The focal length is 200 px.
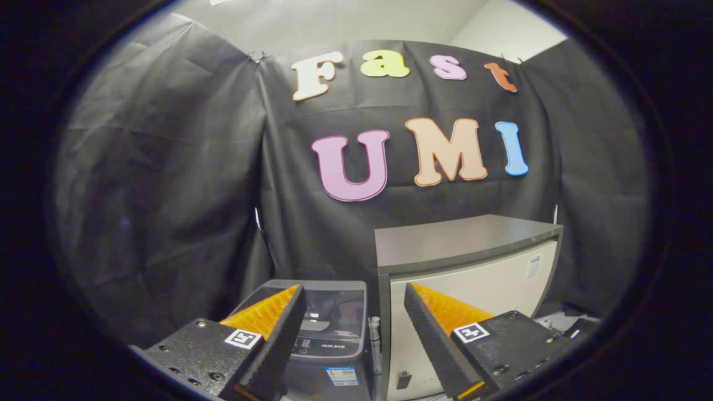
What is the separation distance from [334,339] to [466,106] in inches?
40.29

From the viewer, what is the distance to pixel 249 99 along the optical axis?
668mm

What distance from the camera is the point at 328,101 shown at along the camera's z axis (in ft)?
2.218

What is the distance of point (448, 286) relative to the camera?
23.2 centimetres

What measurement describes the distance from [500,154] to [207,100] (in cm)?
115.8

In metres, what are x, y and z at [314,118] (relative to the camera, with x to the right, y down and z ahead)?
(-0.151, -0.344, 0.673)

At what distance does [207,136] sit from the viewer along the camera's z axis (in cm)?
50.5

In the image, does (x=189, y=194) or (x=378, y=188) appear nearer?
(x=189, y=194)

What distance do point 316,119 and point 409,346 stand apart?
0.783 m

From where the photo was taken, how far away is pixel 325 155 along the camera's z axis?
0.666 m

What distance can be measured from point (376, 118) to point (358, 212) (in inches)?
15.14

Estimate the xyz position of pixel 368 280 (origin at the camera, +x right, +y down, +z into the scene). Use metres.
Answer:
(0.041, 0.320, 0.658)

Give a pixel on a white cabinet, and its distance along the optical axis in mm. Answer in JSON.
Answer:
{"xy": [488, 277], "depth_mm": 229}

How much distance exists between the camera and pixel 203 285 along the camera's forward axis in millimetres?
404

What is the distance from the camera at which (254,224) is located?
652 millimetres

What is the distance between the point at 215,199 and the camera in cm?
51.5

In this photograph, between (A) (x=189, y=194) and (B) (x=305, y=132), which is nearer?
(A) (x=189, y=194)

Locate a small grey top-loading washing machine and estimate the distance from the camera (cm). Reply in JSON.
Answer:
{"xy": [327, 339], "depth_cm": 36.9}
